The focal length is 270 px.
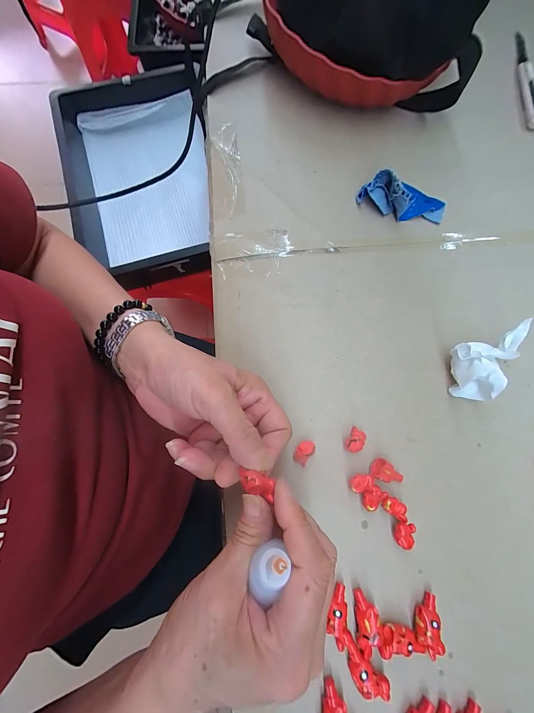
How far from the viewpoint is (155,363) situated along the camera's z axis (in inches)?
7.46

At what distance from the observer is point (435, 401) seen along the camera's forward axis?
0.822ft

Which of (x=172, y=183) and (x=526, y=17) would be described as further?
(x=172, y=183)

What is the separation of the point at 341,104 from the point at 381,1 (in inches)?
3.50

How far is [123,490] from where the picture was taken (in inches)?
9.40

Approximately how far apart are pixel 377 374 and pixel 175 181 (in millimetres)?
578

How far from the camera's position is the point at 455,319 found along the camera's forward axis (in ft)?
0.864

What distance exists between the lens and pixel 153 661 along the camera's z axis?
142mm

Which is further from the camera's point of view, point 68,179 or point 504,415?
point 68,179

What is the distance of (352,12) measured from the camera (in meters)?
0.311

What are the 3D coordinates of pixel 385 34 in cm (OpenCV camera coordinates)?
(15.2, -41.3, 35.2)

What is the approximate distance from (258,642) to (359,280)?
0.274 m

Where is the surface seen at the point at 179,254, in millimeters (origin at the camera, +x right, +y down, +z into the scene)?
(-153, -178, 478)

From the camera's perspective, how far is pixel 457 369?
238 mm

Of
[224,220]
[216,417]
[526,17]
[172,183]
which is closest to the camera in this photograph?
[216,417]

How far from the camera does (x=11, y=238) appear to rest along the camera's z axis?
21.9 cm

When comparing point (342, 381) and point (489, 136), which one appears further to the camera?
point (489, 136)

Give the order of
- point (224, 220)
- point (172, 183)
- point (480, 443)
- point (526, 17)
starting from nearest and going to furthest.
point (480, 443) → point (224, 220) → point (526, 17) → point (172, 183)

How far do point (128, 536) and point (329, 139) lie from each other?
1.615ft

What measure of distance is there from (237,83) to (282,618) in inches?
20.46

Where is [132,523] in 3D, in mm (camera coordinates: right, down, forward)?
(-124, 154, 252)

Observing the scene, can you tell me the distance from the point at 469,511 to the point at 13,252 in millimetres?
434

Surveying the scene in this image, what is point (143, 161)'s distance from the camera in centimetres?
64.6
